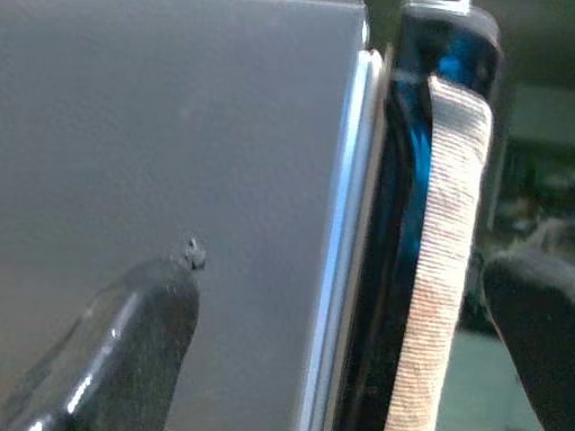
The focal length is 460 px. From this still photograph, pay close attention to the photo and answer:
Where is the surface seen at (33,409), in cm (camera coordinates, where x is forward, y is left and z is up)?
(5.7, 3.1, -2.4)

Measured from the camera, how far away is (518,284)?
77 millimetres

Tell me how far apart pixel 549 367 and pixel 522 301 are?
12 mm

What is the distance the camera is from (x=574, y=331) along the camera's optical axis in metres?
0.070

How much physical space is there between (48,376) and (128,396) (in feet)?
0.047

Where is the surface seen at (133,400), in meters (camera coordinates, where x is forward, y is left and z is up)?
(0.072, 0.024, -0.029)

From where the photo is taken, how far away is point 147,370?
0.076m

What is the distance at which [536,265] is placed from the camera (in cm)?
7.9

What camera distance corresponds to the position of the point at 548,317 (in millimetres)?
76

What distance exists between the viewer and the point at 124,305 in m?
0.071

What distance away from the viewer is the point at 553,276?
0.076 meters

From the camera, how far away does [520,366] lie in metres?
0.076

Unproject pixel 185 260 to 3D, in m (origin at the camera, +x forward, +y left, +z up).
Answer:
(0.147, 0.032, -0.015)

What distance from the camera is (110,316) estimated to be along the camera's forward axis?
6.8 cm
